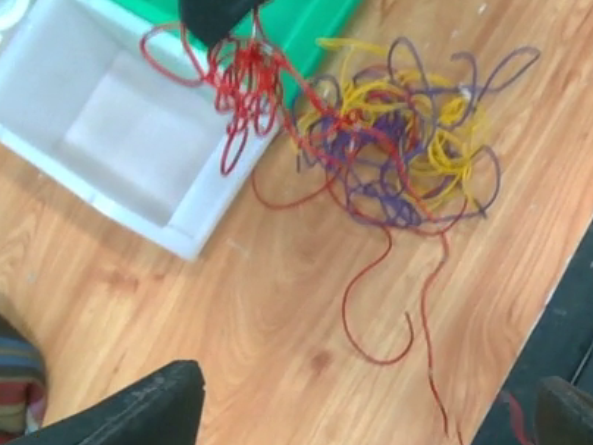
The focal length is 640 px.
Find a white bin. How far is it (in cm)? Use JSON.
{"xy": [121, 131], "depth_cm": 49.7}
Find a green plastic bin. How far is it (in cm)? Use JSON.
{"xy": [311, 9], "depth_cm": 42.8}
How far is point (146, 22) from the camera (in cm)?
41.4
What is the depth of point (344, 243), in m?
0.450
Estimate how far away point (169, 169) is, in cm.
48.3
